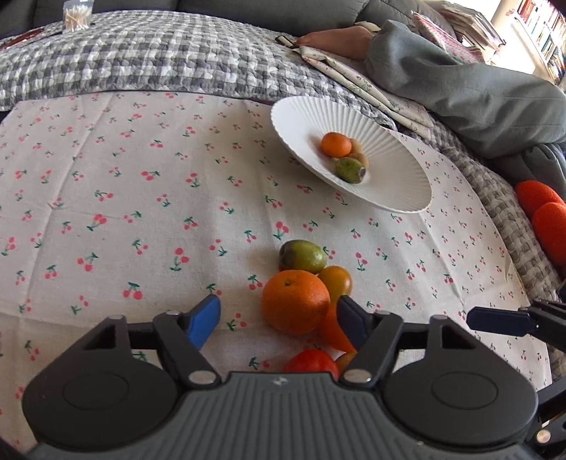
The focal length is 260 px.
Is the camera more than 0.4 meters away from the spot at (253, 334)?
No

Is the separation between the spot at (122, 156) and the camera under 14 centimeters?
No

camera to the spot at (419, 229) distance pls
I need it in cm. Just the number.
30.0

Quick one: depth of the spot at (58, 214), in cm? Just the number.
16.3

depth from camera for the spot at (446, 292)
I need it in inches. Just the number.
9.7

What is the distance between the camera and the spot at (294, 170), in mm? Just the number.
283

